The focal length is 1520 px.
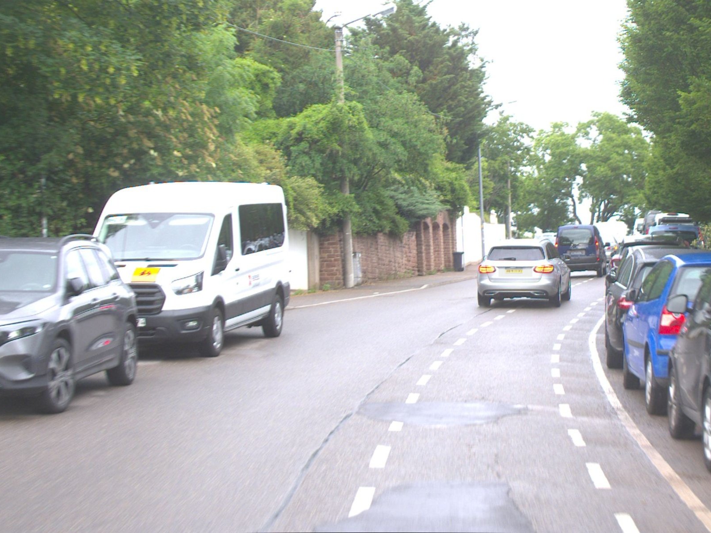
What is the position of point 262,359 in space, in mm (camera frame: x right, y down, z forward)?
(-1247, 1243, 20425)

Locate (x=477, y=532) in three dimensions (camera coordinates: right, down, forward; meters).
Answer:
(0.68, 1.46, 8.39)

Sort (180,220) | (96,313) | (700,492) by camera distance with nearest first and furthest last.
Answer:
(700,492) < (96,313) < (180,220)

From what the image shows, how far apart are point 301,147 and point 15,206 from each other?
78.9 feet

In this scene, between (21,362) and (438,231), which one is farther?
(438,231)

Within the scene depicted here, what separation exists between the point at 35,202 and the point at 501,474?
17.1m

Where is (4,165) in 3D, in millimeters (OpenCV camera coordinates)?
(-5881, -1673, 25512)

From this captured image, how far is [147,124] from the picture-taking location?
28.6 m

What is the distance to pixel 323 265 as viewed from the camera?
49518mm

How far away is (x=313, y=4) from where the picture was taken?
173ft

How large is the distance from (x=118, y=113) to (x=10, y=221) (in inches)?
153

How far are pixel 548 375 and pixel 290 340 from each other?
664 centimetres

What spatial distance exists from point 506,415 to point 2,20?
42.8 ft

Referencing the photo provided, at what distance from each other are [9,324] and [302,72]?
44.3 meters

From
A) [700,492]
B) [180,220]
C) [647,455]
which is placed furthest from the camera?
[180,220]

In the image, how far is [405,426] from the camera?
1312 cm

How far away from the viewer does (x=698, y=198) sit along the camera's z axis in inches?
3110

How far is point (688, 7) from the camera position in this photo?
2019 cm

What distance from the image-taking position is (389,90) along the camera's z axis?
176ft

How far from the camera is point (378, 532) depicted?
329 inches

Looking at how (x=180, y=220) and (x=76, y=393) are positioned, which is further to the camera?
(x=180, y=220)

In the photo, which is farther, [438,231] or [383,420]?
[438,231]

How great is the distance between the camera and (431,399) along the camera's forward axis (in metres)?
15.3
